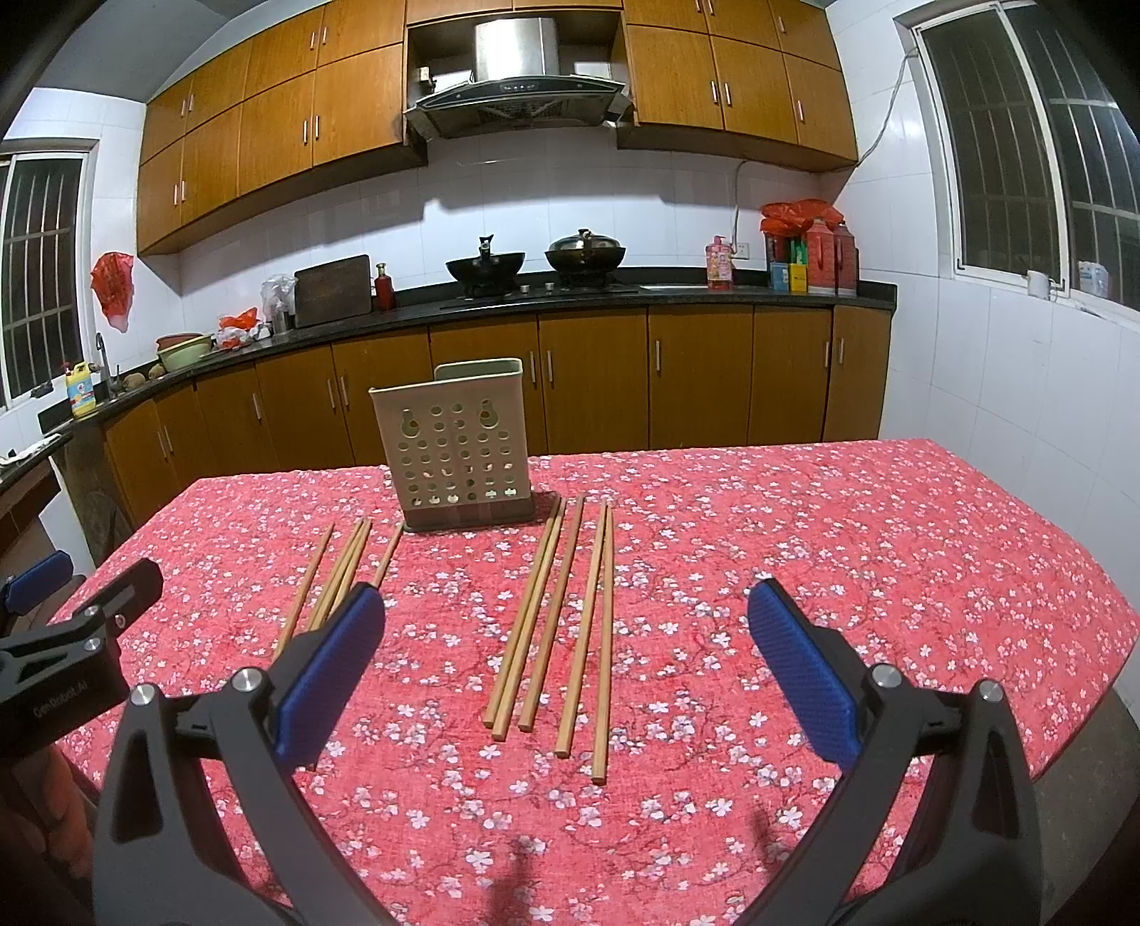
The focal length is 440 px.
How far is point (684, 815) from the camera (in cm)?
15.3
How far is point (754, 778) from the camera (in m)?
0.165
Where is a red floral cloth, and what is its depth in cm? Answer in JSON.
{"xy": [892, 541], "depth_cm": 32.4}
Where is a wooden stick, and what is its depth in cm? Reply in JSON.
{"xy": [563, 747], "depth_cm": 19.2}
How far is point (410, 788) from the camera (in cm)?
16.9
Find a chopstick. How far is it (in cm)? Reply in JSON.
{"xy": [500, 728], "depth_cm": 20.4}
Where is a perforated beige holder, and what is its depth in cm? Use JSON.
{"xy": [453, 435], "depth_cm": 36.7}
